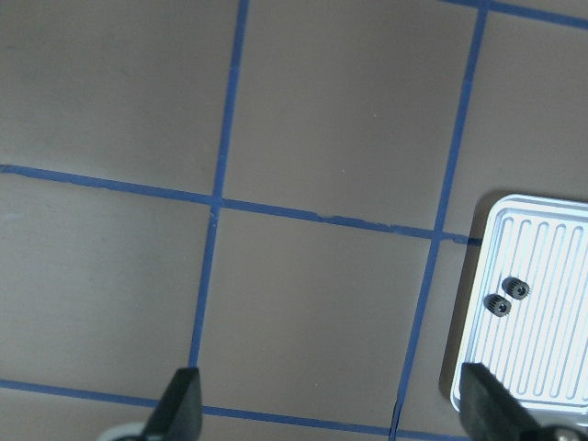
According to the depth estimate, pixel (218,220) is 452 millimeters from the camera.
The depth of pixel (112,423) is 488 millimeters.
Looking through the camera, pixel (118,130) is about 433 millimeters away.
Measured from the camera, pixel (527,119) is 444 millimeters away.
